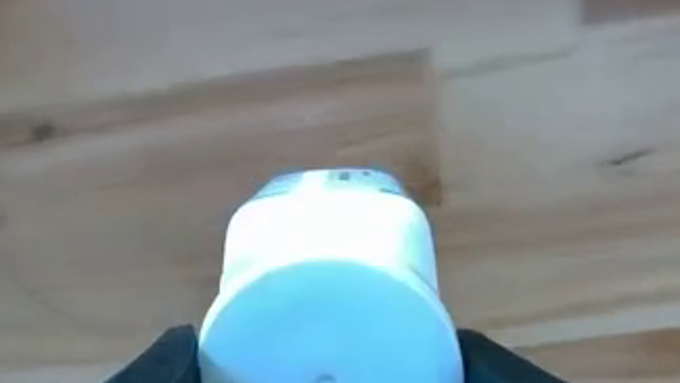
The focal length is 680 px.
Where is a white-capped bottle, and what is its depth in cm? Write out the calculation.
Location: (331, 363)
Edge pixels: (198, 347), (455, 331)
Apparent size = √((455 − 198)² + (347 − 331)²) = 257 px
True size ≈ 3.6 cm
Distance from the camera = focal length × true size ÷ apparent size = 680 × 3.6 ÷ 257 = 9.5 cm
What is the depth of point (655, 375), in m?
0.206
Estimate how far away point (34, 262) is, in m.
0.202
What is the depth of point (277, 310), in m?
0.095
